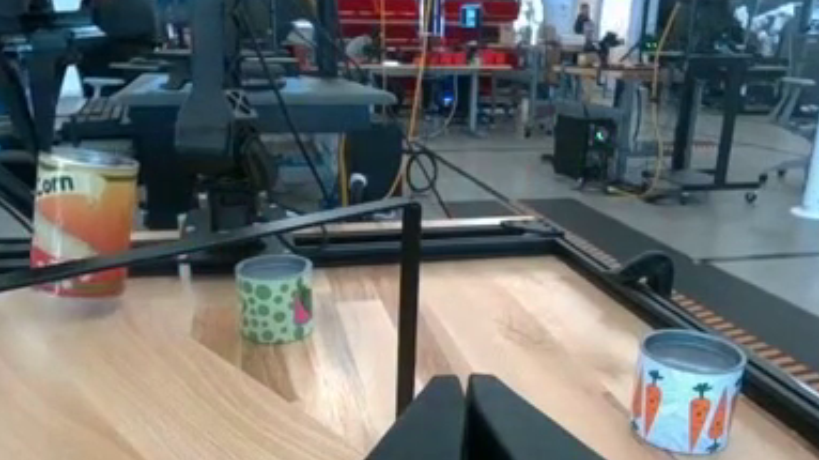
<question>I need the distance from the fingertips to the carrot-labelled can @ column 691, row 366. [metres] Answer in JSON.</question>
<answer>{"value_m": 0.371}</answer>
